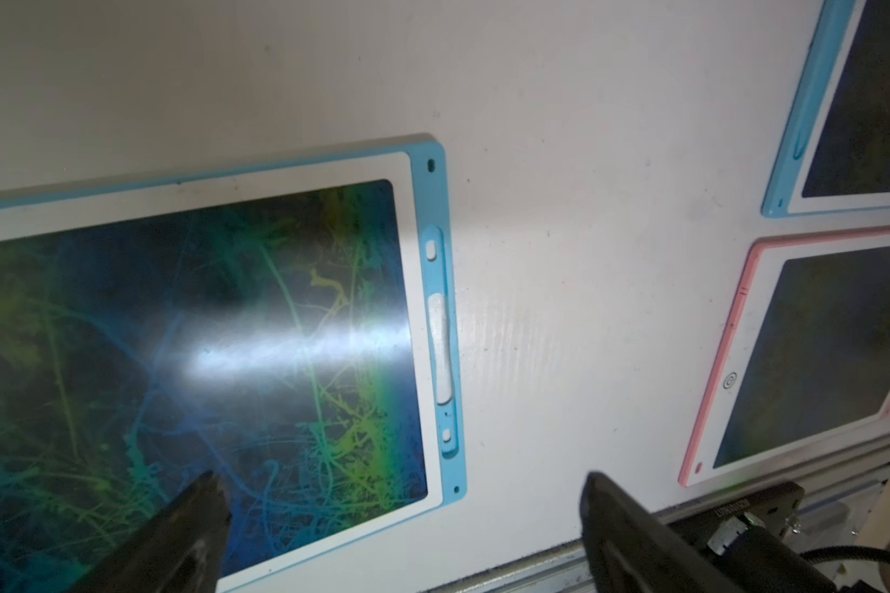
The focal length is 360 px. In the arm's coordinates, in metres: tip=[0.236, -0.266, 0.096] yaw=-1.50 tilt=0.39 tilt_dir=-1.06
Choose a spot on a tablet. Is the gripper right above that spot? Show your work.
Tablet: at (818, 365)
Spot straight below the gripper: (343, 353)
Error right in the image ≈ 0.379 m
Error up in the image ≈ -0.071 m
Image right, in the arm's axes = (cos(yaw), sin(yaw)) = (cos(-1.50), sin(-1.50)) = (0.071, -0.997)
Image up, in the arm's axes = (-sin(yaw), cos(yaw)) = (0.997, 0.071)
Move = error right × image right + error up × image up = 0.379 × (0.071, -0.997) + (-0.071) × (0.997, 0.071) = (-0.044, -0.383) m
New position = tip + move = (0.236, -0.266) + (-0.044, -0.383) = (0.192, -0.649) m
Length of the move = √((-0.044)² + (-0.383)²) = 0.386 m
Lined up (within 0.02 m)? 0.386 ≥ 0.02, so no
